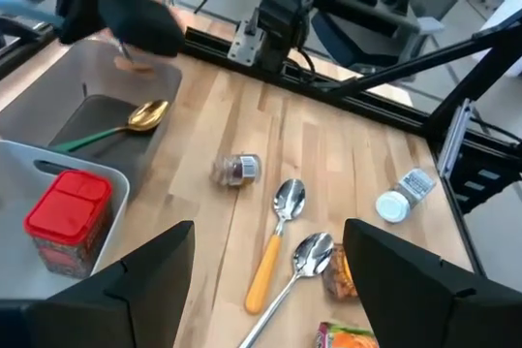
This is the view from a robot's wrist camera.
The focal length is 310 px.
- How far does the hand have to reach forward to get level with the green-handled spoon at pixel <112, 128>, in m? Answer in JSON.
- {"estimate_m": 0.327}
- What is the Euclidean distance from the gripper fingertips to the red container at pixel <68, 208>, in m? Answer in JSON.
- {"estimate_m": 0.206}
